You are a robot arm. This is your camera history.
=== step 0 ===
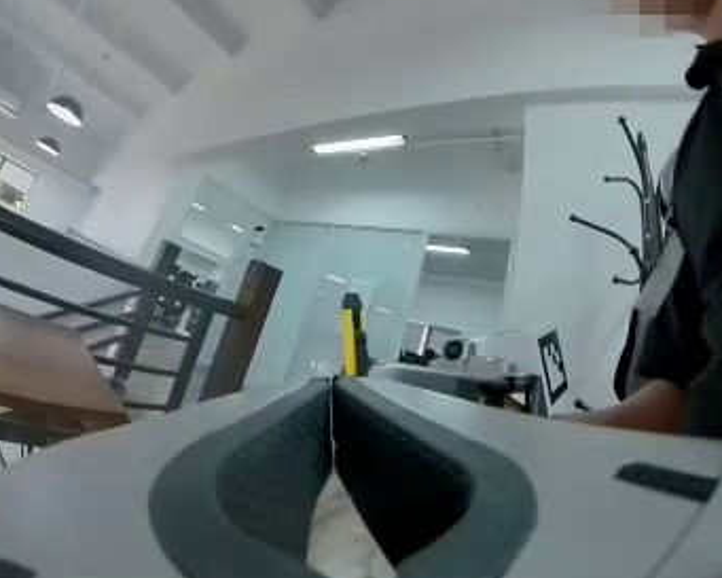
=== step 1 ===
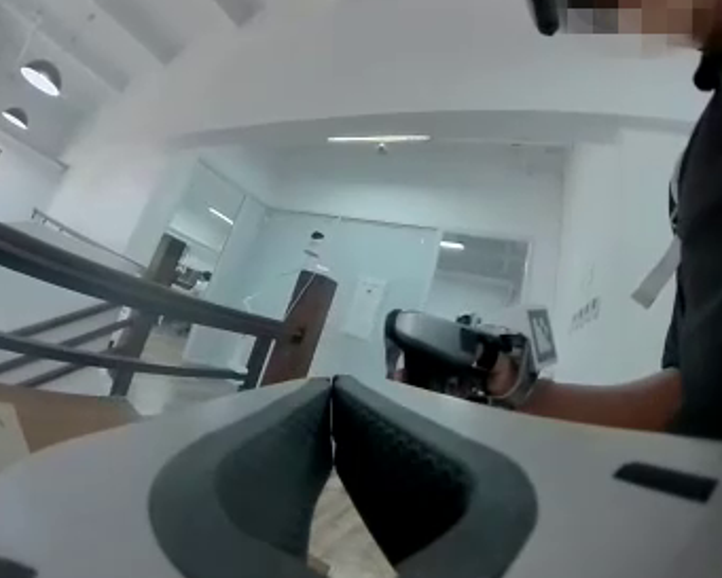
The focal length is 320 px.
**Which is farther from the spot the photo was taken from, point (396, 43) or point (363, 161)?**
point (363, 161)

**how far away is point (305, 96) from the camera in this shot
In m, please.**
1.90 meters

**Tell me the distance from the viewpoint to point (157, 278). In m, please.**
2.16 meters

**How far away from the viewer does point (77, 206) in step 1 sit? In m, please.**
3.65 meters

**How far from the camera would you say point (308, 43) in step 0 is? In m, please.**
2.26 meters

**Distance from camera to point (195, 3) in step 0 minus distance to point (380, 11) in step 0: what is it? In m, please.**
0.52 meters

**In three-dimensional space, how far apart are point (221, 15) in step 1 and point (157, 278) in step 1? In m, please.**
2.98 meters

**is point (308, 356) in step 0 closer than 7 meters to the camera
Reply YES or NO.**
YES

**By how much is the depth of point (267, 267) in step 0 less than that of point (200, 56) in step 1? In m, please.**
1.04 meters

